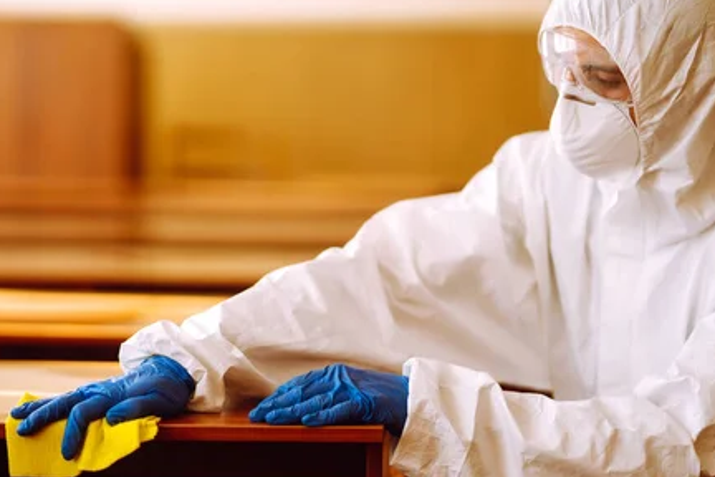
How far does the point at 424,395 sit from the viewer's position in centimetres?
151

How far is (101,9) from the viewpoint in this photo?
7229 millimetres

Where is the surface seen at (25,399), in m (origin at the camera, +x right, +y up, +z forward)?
(-0.41, -0.20, 1.57)

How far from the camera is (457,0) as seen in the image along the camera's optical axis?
7178 mm

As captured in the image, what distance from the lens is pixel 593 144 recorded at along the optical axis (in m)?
1.77

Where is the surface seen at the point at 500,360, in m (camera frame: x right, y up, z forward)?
(0.21, -0.18, 1.89)

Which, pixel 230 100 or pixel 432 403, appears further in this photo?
pixel 230 100

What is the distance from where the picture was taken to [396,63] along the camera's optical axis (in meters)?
7.27

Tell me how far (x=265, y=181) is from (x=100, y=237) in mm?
2659

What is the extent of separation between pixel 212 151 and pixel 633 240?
5712 millimetres

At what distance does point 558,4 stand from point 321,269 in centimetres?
50

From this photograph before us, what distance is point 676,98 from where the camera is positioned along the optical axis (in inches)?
68.5

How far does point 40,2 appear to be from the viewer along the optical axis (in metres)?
7.20

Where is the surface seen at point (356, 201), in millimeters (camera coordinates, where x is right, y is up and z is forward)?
(-5, 194, 6666)

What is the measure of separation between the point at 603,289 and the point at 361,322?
1.21ft

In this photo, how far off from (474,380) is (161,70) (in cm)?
608

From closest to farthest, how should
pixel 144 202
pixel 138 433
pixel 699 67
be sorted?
pixel 138 433
pixel 699 67
pixel 144 202

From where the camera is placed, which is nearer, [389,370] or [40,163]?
[389,370]

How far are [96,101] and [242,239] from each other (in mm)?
2414

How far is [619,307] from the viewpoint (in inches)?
72.5

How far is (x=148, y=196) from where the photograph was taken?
6.73 meters

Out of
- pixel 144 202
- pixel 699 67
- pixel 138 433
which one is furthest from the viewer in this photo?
pixel 144 202
